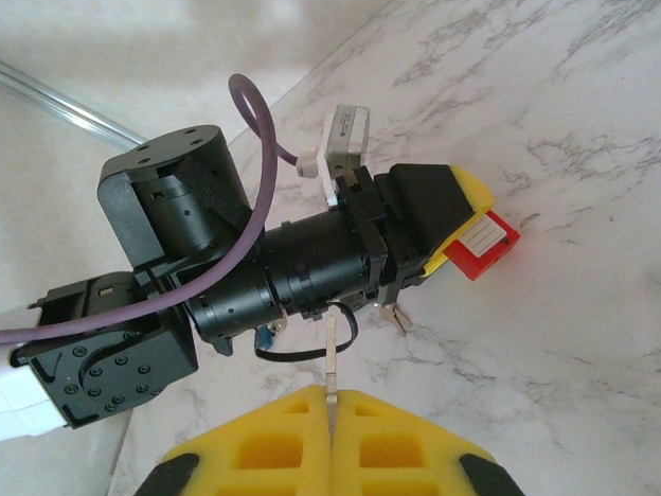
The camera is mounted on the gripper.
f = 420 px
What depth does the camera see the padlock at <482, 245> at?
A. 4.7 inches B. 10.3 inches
B. 10.3 inches
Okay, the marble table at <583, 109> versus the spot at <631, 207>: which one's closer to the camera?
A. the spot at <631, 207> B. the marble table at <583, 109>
A. the spot at <631, 207>
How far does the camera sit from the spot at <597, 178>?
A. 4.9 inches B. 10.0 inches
B. 10.0 inches
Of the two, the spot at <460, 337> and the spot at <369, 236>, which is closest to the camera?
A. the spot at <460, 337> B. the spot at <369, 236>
B. the spot at <369, 236>
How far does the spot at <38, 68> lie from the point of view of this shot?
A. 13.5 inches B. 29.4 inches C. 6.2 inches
B. 29.4 inches
